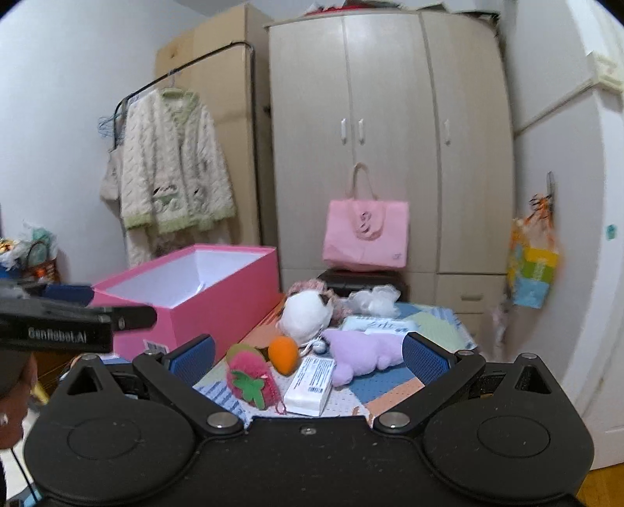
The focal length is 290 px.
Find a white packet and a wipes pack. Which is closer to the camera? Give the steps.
White packet: pixel (312, 383), depth: about 30.9 cm
Wipes pack: pixel (374, 323), depth: about 44.5 cm
Comparison: 30.9 < 44.5
Closer to the camera: white packet
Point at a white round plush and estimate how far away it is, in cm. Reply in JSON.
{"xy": [305, 316], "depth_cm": 40.9}
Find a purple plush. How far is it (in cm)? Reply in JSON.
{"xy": [365, 355], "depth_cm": 34.2}
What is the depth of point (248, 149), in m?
1.346
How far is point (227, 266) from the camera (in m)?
0.597
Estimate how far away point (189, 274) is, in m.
0.604
